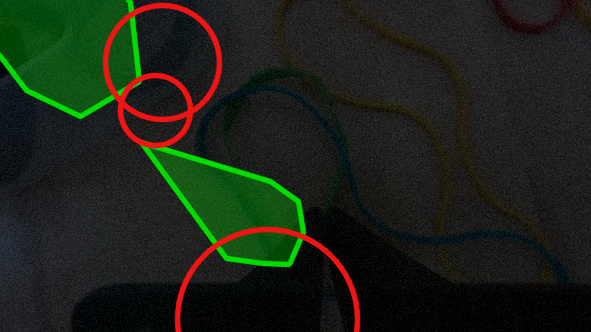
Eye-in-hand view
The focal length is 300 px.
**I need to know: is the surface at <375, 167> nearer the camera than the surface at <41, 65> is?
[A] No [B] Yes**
[A]

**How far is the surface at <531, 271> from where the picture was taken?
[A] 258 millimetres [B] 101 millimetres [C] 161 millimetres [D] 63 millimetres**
[B]

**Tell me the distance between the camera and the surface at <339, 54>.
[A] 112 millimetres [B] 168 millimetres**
[A]

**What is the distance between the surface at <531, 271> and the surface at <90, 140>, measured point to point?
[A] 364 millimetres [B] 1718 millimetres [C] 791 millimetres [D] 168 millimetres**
[D]

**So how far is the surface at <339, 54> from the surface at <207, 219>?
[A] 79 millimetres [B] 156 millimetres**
[A]

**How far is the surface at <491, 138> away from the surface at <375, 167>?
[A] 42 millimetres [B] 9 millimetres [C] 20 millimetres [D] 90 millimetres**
[A]

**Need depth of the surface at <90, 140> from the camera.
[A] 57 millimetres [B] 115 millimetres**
[B]

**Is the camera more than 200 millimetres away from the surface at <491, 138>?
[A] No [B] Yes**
[A]

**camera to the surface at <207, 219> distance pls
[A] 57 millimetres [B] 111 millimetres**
[B]

